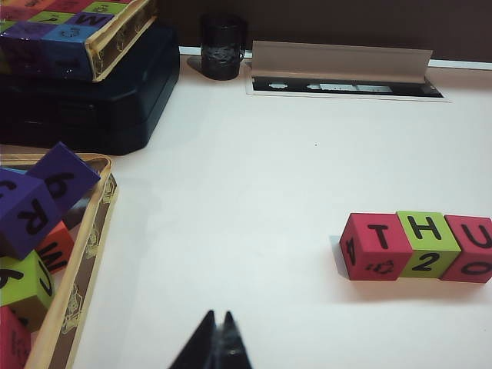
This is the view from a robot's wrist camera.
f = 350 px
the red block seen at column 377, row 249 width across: 3 in
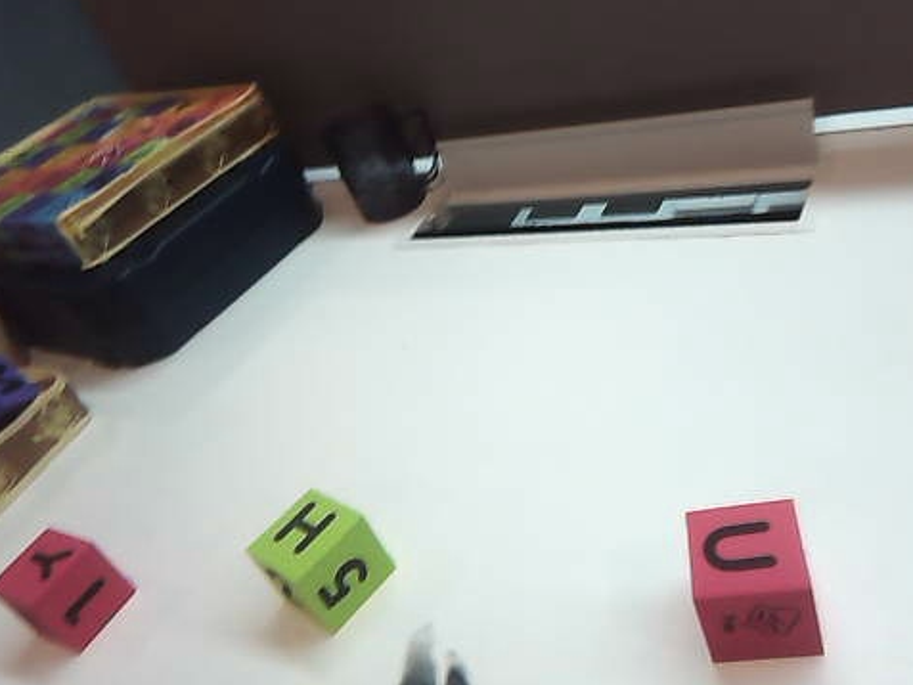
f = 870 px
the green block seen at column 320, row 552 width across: 3 in
